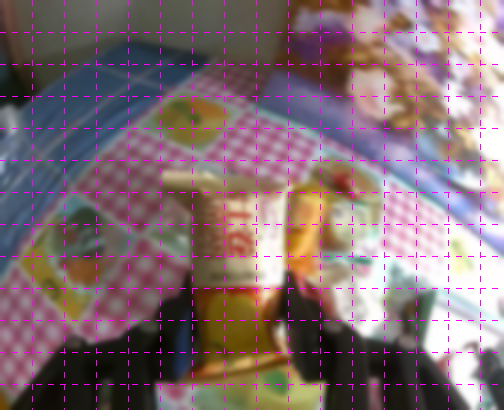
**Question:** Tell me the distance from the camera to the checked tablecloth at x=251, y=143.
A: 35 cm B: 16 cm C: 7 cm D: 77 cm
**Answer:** A

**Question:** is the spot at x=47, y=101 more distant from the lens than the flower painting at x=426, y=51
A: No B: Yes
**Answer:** B

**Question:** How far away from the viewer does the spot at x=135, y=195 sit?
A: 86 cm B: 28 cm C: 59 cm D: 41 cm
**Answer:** B

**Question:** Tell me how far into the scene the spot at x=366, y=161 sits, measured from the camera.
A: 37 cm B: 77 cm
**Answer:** A

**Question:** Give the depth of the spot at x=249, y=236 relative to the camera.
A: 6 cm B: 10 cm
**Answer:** B

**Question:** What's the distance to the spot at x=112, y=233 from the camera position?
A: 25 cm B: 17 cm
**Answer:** A

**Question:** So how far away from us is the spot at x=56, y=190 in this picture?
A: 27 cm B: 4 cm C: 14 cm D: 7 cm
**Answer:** A

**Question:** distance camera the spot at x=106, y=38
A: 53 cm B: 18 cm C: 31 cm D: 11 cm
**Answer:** A

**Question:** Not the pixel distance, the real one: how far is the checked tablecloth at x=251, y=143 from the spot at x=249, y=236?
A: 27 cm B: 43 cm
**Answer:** A

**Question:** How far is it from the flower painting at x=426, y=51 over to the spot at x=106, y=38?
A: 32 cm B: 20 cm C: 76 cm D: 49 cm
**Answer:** C

